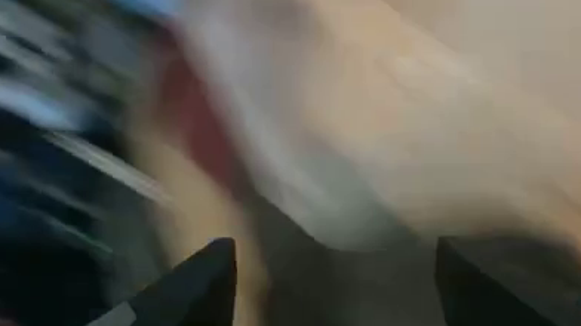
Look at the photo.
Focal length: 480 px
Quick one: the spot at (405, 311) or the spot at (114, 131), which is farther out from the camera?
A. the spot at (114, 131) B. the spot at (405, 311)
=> A. the spot at (114, 131)
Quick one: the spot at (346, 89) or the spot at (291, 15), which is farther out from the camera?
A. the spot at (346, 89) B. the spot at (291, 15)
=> B. the spot at (291, 15)
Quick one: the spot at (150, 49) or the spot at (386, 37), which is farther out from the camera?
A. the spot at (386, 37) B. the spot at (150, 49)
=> B. the spot at (150, 49)
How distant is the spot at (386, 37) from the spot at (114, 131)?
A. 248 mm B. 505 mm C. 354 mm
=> B. 505 mm
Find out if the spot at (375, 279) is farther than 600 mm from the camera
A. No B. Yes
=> A. No
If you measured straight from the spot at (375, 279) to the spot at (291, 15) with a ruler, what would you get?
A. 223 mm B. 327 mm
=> A. 223 mm
